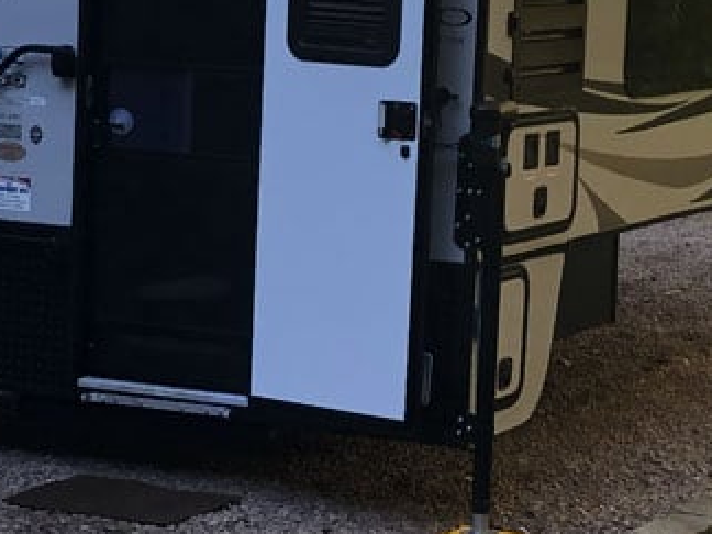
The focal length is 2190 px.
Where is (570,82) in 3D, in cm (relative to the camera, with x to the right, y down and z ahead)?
(66, -56, 666)

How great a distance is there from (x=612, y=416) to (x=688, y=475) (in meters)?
0.88

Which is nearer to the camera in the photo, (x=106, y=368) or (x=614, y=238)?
(x=106, y=368)

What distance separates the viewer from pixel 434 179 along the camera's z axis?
20.2 feet

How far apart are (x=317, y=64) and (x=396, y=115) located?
0.98 ft

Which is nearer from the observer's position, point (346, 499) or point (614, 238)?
point (346, 499)

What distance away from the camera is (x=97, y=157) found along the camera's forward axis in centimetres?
667

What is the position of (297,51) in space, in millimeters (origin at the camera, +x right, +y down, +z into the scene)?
(-168, -620, 6274)

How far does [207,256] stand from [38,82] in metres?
0.75

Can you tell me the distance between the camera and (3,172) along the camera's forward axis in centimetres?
676

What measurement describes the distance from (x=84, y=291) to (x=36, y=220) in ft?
0.86

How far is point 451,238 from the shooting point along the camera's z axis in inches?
243

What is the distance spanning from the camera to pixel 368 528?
639cm

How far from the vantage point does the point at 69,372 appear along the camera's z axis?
674 cm

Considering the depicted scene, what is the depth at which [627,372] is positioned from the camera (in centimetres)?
888

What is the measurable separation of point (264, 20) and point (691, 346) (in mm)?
3709

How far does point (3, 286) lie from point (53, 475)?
62 cm

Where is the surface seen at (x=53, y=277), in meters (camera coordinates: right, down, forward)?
(-0.93, 0.03, 6.72)

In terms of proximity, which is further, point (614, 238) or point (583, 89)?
point (614, 238)

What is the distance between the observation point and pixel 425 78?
6092 millimetres

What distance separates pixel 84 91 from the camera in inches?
261
